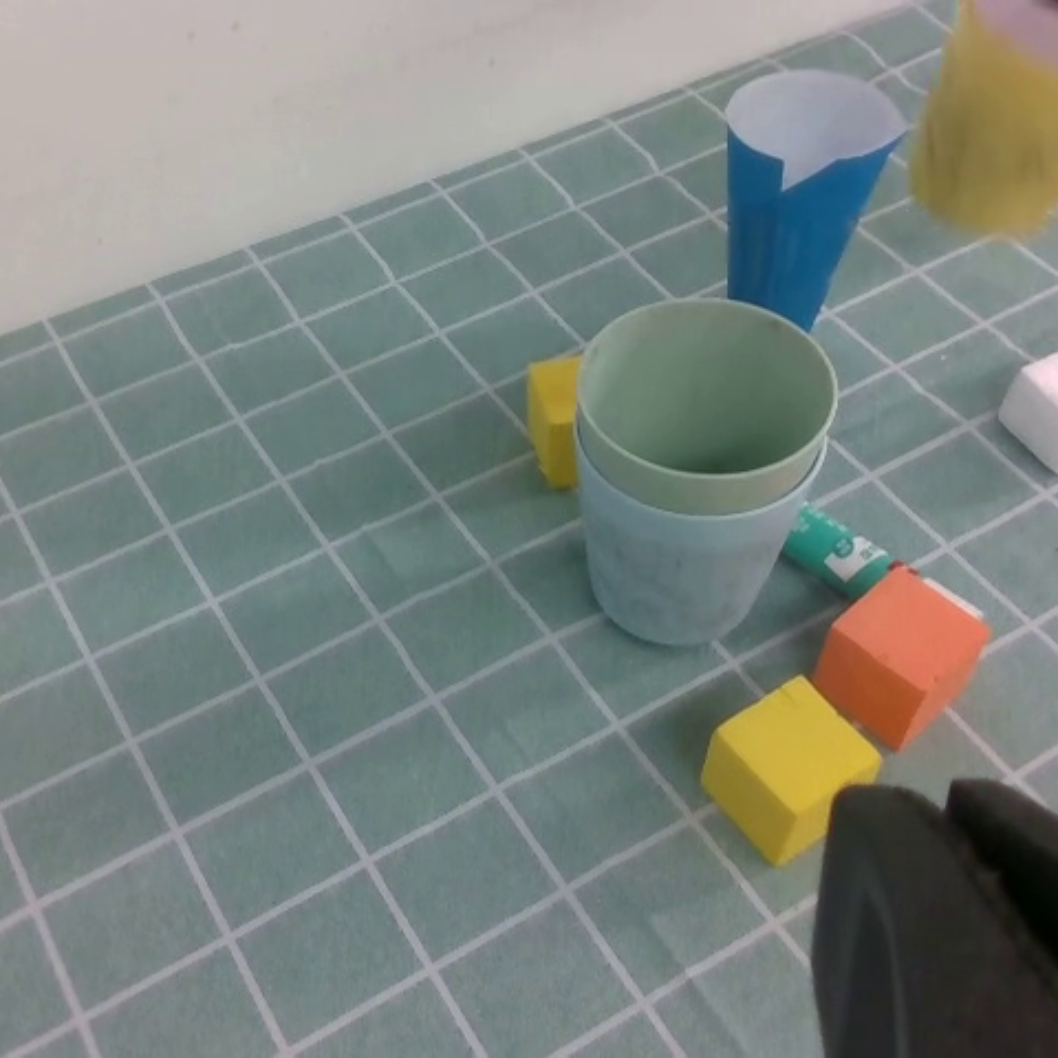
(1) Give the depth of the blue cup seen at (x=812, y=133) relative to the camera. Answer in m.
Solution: 0.457 m.
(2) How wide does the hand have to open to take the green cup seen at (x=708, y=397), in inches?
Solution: 3.1 in.
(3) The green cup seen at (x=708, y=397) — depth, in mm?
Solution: 451 mm.
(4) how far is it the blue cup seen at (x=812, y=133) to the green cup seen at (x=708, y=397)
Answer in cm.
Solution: 9.7 cm.
